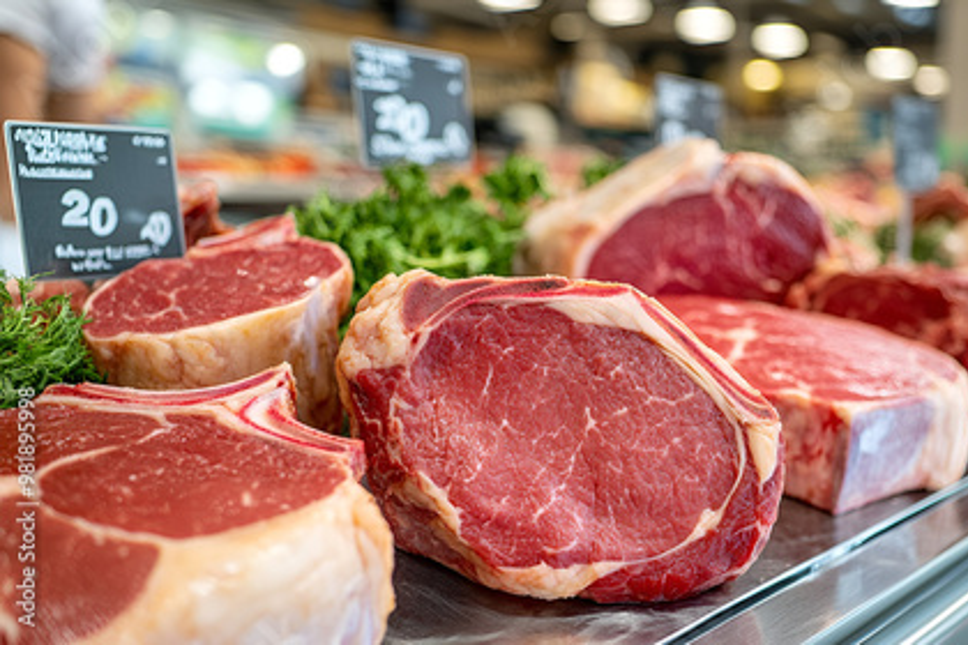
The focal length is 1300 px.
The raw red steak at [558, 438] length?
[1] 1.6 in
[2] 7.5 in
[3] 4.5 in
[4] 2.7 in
2
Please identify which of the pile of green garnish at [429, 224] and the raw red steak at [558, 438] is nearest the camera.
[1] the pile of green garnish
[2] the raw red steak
2
